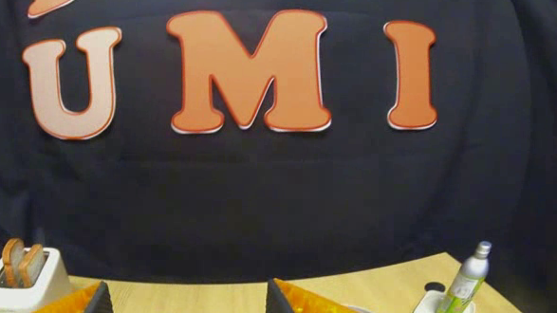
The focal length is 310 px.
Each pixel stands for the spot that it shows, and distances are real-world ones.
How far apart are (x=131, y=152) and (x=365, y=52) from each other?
612mm

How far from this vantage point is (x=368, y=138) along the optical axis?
719mm

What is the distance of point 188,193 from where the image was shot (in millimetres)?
704

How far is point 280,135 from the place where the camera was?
69.3 centimetres

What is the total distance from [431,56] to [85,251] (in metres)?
1.122

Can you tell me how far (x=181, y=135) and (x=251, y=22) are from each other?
33.2cm

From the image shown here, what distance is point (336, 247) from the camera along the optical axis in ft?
2.572

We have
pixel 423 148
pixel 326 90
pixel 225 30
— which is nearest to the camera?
pixel 225 30

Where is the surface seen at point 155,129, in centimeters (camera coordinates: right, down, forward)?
(-27.6, -7.2, 66.0)

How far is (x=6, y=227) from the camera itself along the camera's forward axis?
639mm

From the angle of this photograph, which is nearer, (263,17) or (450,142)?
(263,17)

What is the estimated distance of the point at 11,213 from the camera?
2.151ft

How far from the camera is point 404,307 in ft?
1.768

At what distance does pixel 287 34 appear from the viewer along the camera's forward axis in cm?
63.7

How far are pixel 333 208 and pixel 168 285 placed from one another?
1.463ft

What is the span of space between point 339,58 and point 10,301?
0.801 m

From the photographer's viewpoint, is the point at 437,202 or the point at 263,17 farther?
the point at 437,202

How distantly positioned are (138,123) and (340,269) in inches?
27.05

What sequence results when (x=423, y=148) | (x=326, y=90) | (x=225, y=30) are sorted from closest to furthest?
(x=225, y=30), (x=326, y=90), (x=423, y=148)

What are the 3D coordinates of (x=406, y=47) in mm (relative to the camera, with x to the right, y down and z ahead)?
(333, -293, 677)

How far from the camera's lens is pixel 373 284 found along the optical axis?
647 mm

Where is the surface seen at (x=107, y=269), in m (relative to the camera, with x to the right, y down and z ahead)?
(-0.472, 0.386, 0.745)

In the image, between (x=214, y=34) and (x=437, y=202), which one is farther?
(x=437, y=202)
